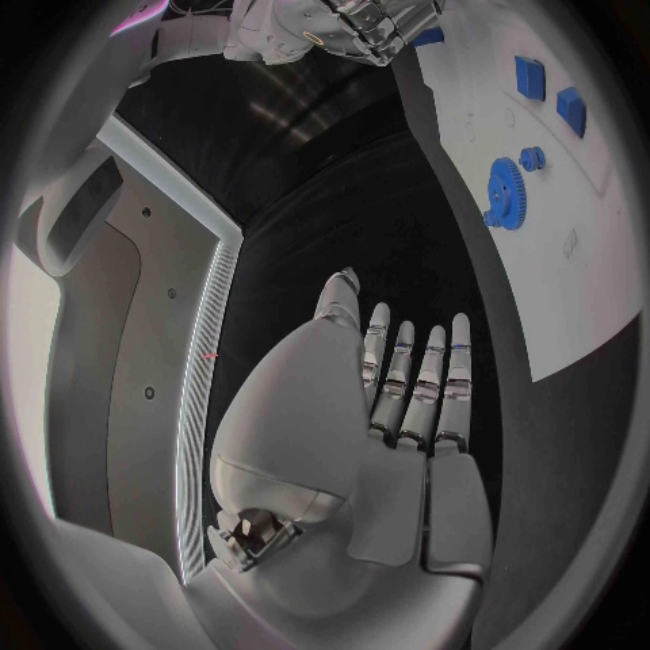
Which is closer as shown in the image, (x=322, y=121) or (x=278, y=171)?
(x=322, y=121)

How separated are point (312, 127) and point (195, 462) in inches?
76.76

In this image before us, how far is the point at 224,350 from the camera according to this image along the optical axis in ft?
4.154

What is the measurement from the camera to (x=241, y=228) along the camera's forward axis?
1678 mm

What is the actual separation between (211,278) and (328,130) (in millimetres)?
1263

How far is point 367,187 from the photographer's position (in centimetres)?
80.8

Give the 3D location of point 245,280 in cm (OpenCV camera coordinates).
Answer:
(-61.4, -27.1, 131.3)

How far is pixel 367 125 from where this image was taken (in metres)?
0.784

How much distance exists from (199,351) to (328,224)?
1.181m

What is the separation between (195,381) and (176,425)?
305 millimetres

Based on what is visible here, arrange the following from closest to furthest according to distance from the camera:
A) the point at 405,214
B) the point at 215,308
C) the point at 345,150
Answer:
1. the point at 405,214
2. the point at 345,150
3. the point at 215,308

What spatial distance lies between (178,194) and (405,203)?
1.648 meters

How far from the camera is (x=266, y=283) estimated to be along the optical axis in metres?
1.118

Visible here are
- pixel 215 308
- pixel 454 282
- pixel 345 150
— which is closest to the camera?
pixel 454 282

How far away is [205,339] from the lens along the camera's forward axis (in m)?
1.262

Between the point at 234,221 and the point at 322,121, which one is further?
the point at 234,221

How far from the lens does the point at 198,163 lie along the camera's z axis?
1.032 metres

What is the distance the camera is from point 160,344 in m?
0.943

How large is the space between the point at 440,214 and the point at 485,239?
1.693 feet

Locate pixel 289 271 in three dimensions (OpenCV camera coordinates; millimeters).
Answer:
(-208, -242, 1003)

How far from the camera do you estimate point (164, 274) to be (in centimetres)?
99.8

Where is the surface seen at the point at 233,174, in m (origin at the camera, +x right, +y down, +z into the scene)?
(-0.727, -0.952, 1.152)

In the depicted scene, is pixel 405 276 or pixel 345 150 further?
pixel 345 150
